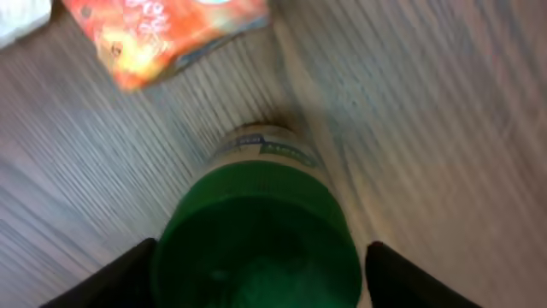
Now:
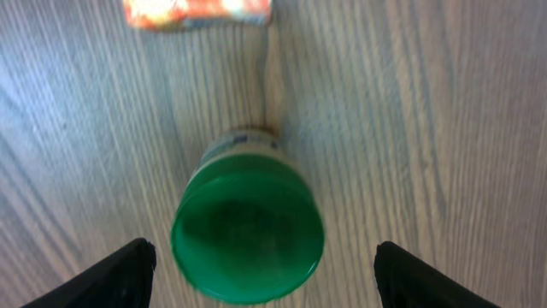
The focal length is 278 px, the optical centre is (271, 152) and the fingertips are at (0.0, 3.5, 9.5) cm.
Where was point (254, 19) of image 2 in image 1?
[252, 23]
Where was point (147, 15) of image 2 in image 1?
[136, 73]
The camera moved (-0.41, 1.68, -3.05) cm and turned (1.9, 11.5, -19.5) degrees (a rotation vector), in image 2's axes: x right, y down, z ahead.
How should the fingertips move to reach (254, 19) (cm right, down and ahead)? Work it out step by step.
Same point in image 1: (252, 23)
Lens distortion: small
Without the rotation = (252, 23) rotated by (-1.9, -11.5, 19.5) degrees = (240, 23)
Disparity in x = 240 - 254 = -14 px
Pixels from centre = 240 - 271 = -31 px
Depth = (focal length * move right - pixels from centre * move ahead) / disparity = (278 * (-0.41) - (-31) * (-3.05)) / (-14) = (-113.98 - 94.55) / (-14) = -208.53 / (-14) = 14.9 cm
Right of the camera = (x - centre x) * depth / focal length = (254 - 271) * 14.9 / 278 = -0.9 cm
Down from the camera = (y - centre y) * depth / focal length = (19 - 152) * 14.9 / 278 = -7.1 cm
Offset = (right, down, depth) - fingertips = (-0.9, -7.1, 14.9) - (0.0, 3.5, 9.5) = (-0.9, -10.6, 5.4) cm
Would closing now pinch that exact spot? no
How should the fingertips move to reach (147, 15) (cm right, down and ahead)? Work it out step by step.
Same point in image 1: (136, 73)
Lens distortion: small
Without the rotation = (136, 73) rotated by (-1.9, -11.5, 19.5) degrees = (100, 20)
Disparity in x = 100 - 147 = -47 px
Pixels from centre = 100 - 271 = -171 px
Depth = (focal length * move right - pixels from centre * move ahead) / disparity = (278 * (-0.41) - (-171) * (-3.05)) / (-47) = (-113.98 - 521.55) / (-47) = -635.53 / (-47) = 13.5 cm
Right of the camera = (x - centre x) * depth / focal length = (147 - 271) * 13.5 / 278 = -6.0 cm
Down from the camera = (y - centre y) * depth / focal length = (15 - 152) * 13.5 / 278 = -6.7 cm
Offset = (right, down, depth) - fingertips = (-6.0, -6.7, 13.5) - (0.0, 3.5, 9.5) = (-6.0, -10.2, 4.0) cm
Would closing now pinch that exact spot? no
